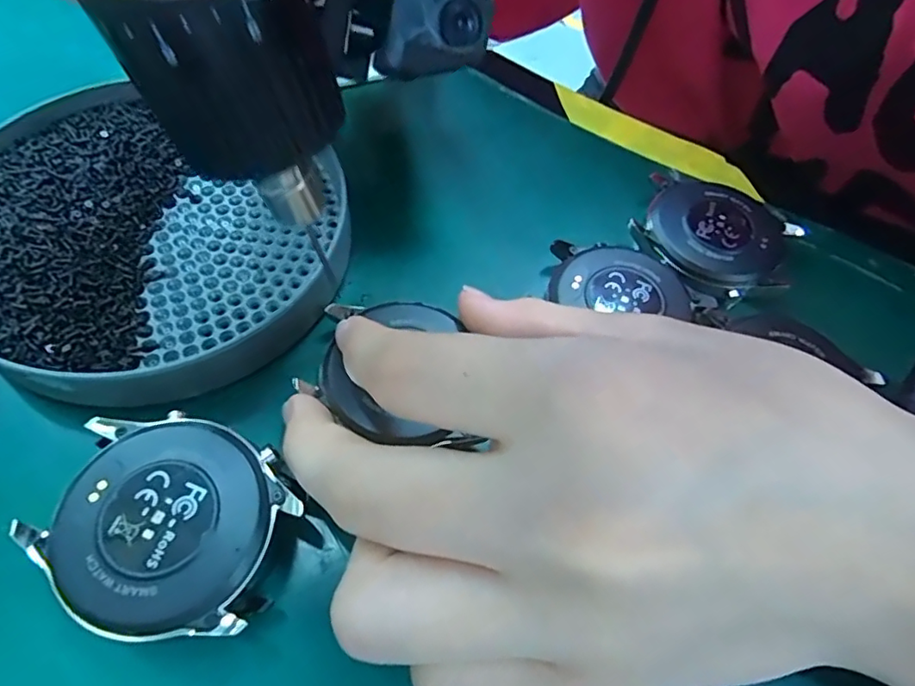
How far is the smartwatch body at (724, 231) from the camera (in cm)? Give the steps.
Opposite edges: (647, 206), (788, 284)
True span ≈ 5.5 cm
Span in the image = √((788 − 647)² + (284 − 206)²) = 161 px
Focal length ≈ 560 px
Depth = focal length × true span ÷ span in the image = 560 × 5.5 ÷ 161 = 19.1 cm
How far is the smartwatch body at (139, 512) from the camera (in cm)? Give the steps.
Opposite edges: (10, 526), (276, 526)
True span ≈ 5.9 cm
Span in the image = 276 − 10 = 266 px
Depth = focal length × true span ÷ span in the image = 560 × 5.9 ÷ 266 = 12.4 cm
